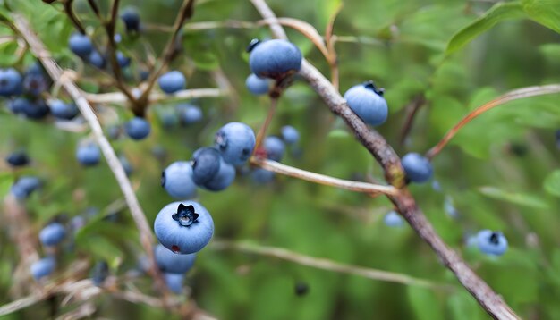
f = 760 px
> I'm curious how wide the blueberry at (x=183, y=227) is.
1.0 centimeters.
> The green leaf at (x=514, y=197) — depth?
16.8 centimeters.
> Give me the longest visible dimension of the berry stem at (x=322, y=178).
2.8 centimeters.
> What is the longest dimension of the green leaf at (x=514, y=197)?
1.6 centimeters.
